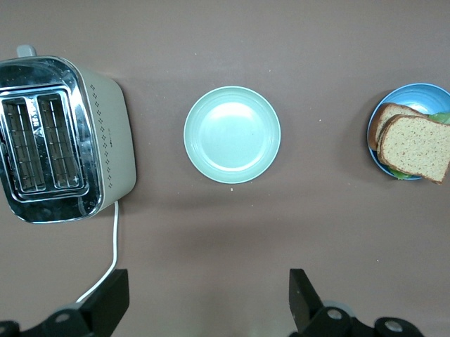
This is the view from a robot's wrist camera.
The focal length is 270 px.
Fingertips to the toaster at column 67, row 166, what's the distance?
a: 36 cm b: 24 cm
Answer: a
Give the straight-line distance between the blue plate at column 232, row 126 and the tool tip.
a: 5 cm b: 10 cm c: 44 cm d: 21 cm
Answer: c
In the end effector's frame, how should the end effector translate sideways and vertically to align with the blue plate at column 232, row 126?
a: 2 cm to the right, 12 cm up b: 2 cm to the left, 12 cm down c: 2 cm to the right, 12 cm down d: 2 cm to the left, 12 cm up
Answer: a
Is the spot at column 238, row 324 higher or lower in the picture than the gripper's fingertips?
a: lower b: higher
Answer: a
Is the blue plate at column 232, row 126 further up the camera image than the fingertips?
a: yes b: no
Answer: a
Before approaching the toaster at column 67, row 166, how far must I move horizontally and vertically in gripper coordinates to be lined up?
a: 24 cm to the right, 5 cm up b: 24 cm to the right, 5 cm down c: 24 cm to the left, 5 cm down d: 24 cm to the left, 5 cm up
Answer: d
